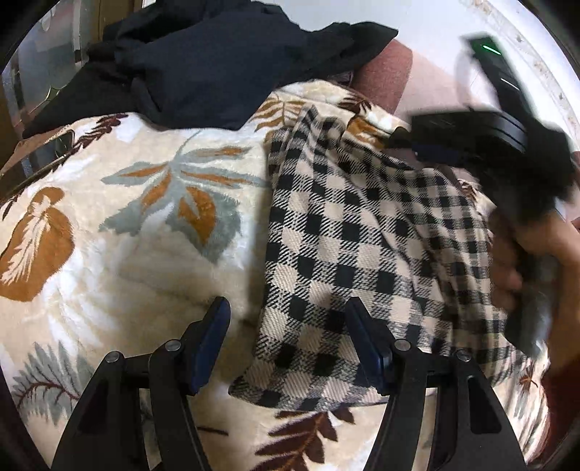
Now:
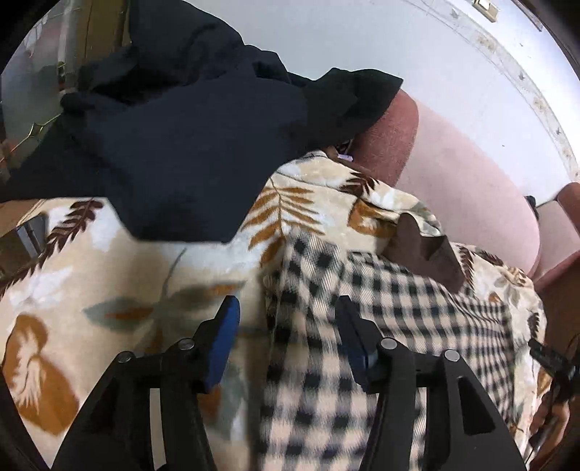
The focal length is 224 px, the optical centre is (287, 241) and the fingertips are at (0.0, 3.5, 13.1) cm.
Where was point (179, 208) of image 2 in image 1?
[199, 95]
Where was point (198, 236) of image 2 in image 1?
[214, 120]
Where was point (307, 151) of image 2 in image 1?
[310, 78]
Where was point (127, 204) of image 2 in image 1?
[153, 98]
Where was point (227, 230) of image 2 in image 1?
[239, 115]
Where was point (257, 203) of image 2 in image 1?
[263, 107]
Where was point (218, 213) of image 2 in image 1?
[231, 102]
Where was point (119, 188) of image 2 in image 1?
[147, 90]
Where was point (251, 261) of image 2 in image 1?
[256, 137]
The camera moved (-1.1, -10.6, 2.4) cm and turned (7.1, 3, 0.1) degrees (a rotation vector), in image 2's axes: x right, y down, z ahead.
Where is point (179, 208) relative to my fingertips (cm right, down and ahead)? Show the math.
Match in image 1: (199, 95)
Lens distortion: too large to triangulate
Depth by eye ≈ 18.3 cm
Right of the camera ≈ -9.7 cm
Down from the camera ≈ -3.0 cm
Offset = (right, down, depth) - fingertips = (-9.7, -3.0, 18.3) - (0.0, 3.5, 13.1) = (-9.7, -6.5, 5.2) cm
Is that point where the fingertips would close? no
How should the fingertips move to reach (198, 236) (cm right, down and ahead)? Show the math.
Match in image 1: (214, 120)
Lens distortion: too large to triangulate
Depth by eye ≈ 20.8 cm
Right of the camera ≈ -8.7 cm
Down from the camera ≈ -0.5 cm
Offset = (right, down, depth) - fingertips = (-8.7, -0.5, 20.8) - (0.0, 3.5, 13.1) = (-8.7, -4.0, 7.7) cm
Is that point where the fingertips would close? no
